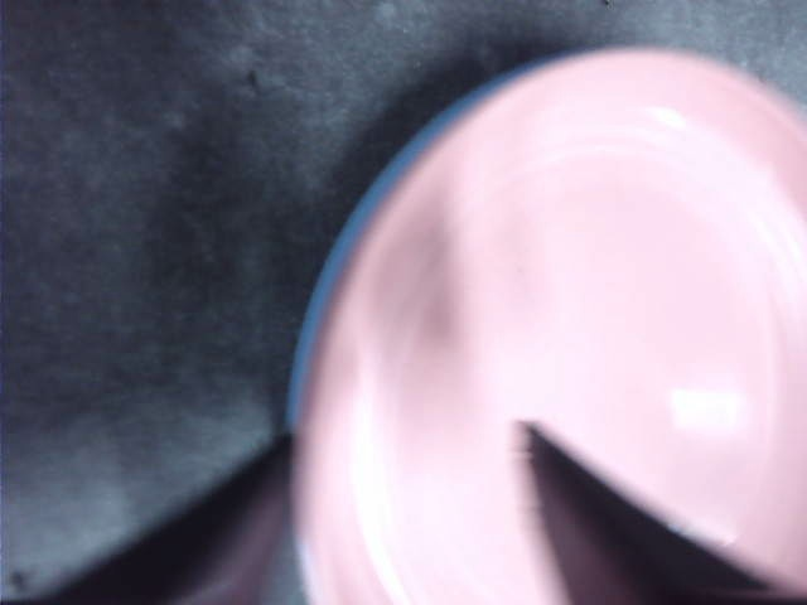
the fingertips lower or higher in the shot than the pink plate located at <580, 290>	lower
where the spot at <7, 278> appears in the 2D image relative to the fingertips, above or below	above
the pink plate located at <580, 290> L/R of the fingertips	right
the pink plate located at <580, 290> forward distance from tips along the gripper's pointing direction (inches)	2.8
